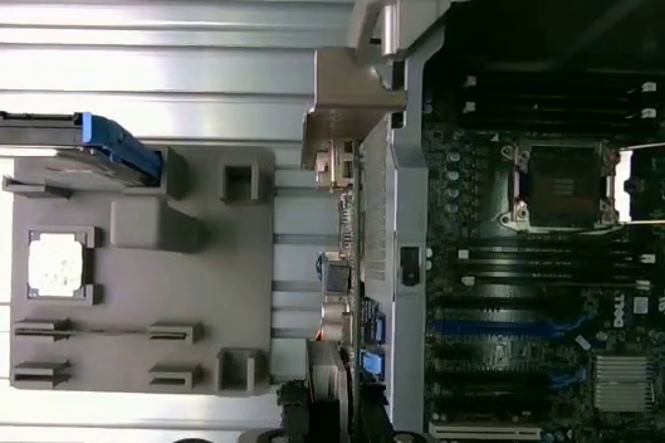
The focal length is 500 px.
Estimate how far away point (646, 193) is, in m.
0.397
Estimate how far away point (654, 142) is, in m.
0.396
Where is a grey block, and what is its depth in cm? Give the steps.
Pixel: (145, 223)
Opposite edges: (154, 249), (159, 197)
Size in pixels = sqrt((159 - 154)**2 + (249 - 197)**2) = 52 px
True size ~ 2.8 cm
Depth = focal length * true size / size in pixels = 500 * 2.8 / 52 = 26.9 cm
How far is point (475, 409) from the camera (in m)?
0.395
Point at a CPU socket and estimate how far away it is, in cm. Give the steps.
Pixel: (563, 179)
Opposite edges: (511, 186), (612, 186)
Size in pixels = 612 - 511 = 101 px
True size ~ 8.1 cm
Depth = focal length * true size / size in pixels = 500 * 8.1 / 101 = 40.1 cm
